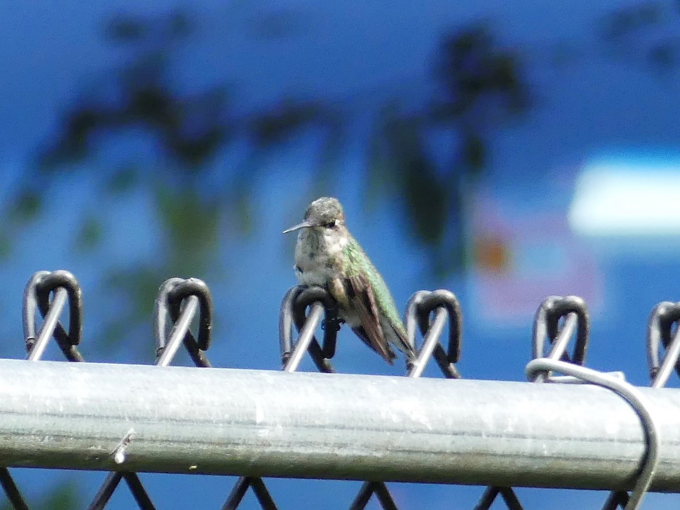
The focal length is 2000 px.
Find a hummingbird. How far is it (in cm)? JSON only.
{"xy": [349, 278], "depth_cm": 86.5}
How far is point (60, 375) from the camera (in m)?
0.451
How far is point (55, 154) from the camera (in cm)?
80.3
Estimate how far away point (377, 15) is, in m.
0.825
